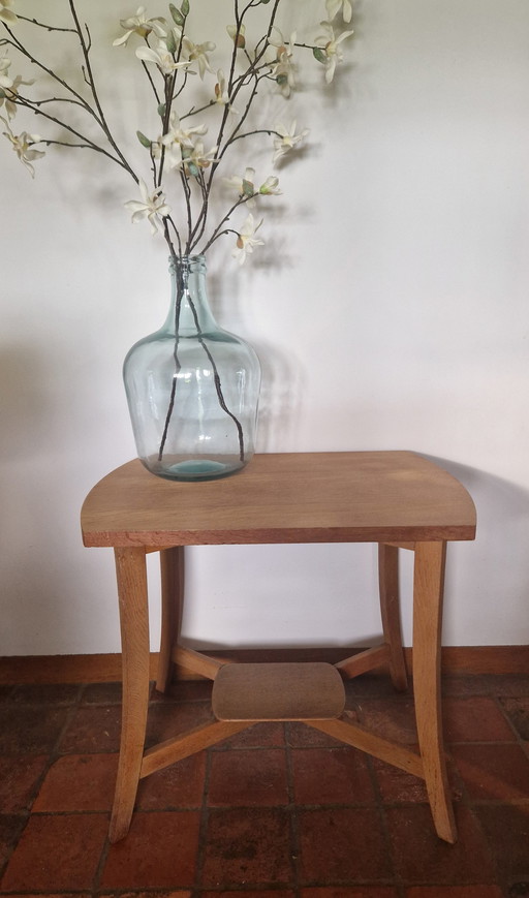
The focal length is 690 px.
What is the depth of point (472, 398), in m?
1.350
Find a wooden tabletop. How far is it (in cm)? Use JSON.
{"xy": [282, 504], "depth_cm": 103.3}
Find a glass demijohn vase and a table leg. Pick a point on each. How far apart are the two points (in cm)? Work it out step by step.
Glass demijohn vase: pixel (191, 388), depth ≈ 111.9 cm
Table leg: pixel (130, 683), depth ≈ 107.2 cm
Gap across the image ≈ 47.4 cm
Depth gap = 111.9 - 107.2 = 4.7 cm
Straight-line distance = √(gap across the image² + depth gap²) = √(47.4² + 4.7²) = 47.6 cm
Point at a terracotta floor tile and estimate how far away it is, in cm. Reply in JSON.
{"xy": [436, 852], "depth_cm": 109.9}
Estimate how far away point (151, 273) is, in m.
1.274
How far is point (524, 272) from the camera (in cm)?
128.8
